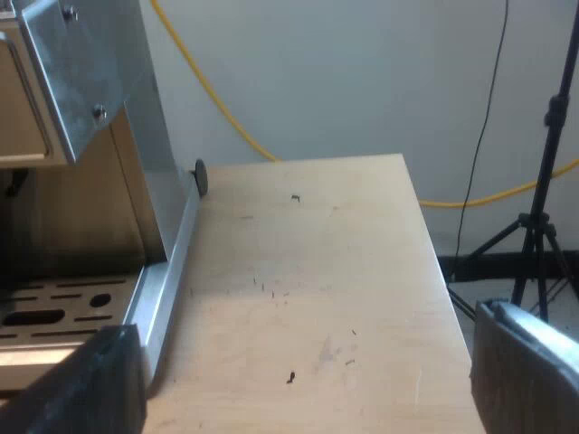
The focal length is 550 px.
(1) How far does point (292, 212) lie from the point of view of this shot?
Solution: 70.5 cm
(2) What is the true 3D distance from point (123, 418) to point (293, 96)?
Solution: 117.6 cm
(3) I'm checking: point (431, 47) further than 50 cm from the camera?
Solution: Yes
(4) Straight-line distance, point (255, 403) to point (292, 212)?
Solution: 28.6 cm
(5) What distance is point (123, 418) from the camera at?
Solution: 9.5 cm
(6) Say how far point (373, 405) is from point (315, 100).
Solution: 88.3 cm
